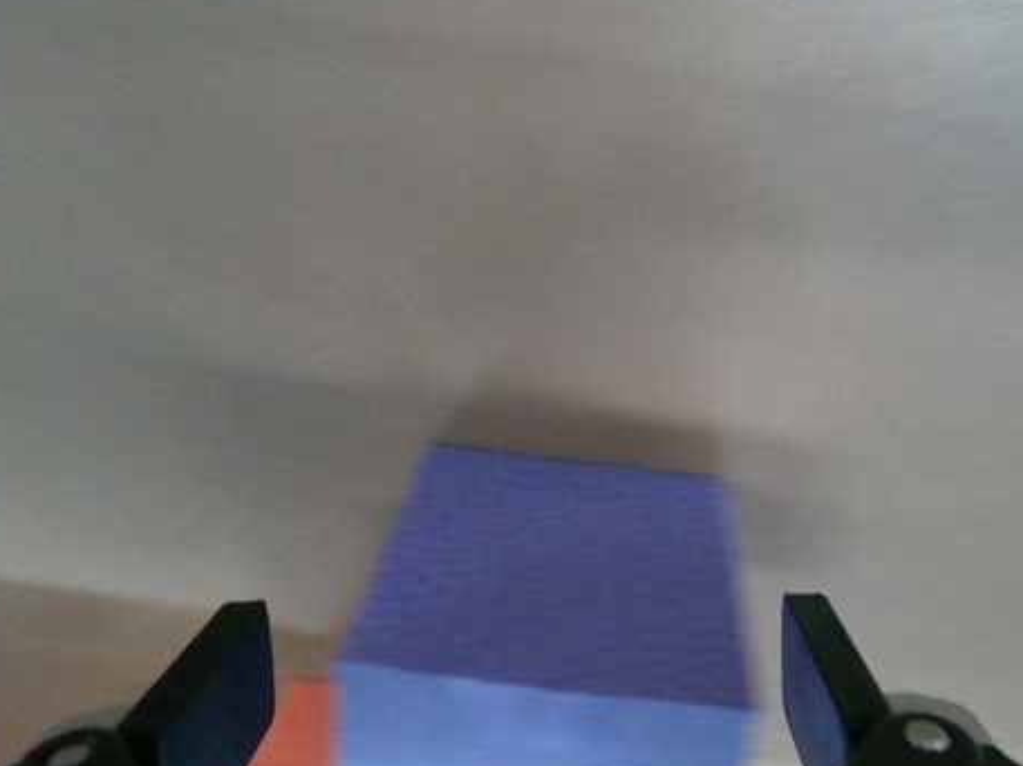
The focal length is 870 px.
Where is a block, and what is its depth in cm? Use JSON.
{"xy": [542, 673], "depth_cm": 11.6}
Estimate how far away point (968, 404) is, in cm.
16.3
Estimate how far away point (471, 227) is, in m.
0.16
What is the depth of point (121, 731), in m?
0.11
